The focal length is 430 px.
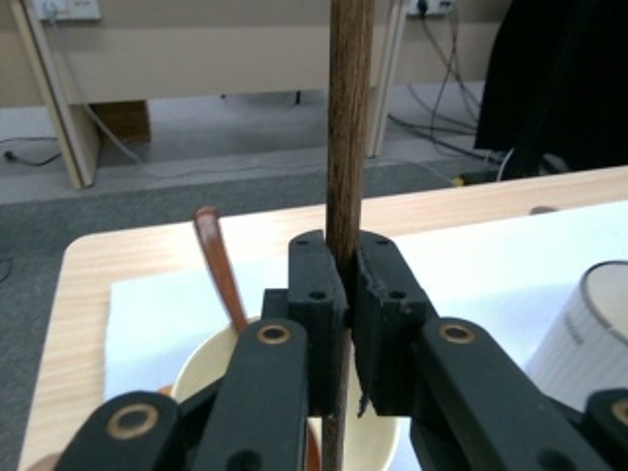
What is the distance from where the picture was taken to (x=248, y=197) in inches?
63.73

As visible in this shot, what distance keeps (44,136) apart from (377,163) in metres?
1.51

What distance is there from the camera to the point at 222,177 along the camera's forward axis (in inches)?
67.49

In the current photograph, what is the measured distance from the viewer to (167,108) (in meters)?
2.18

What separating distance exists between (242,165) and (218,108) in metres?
0.60

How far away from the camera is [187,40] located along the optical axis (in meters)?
1.38

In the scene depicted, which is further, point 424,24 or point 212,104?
point 212,104

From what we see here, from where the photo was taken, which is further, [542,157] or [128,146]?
[128,146]

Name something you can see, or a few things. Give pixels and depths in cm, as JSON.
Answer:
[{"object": "stick", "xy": [350, 138], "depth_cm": 9.1}, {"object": "bowl", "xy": [195, 366], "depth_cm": 24.2}]

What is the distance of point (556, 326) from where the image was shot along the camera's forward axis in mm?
289

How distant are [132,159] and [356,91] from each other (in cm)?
188.3

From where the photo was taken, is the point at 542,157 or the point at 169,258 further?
the point at 542,157

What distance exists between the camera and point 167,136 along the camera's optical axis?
1961 millimetres

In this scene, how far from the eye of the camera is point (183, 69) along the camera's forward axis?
1441 millimetres

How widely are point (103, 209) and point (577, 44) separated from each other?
166.6 cm

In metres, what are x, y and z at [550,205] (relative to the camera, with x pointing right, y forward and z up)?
(0.299, 0.544, 0.039)

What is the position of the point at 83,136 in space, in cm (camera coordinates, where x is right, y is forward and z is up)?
(-87.2, 156.9, 37.5)

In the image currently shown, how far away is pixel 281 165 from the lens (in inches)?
71.51
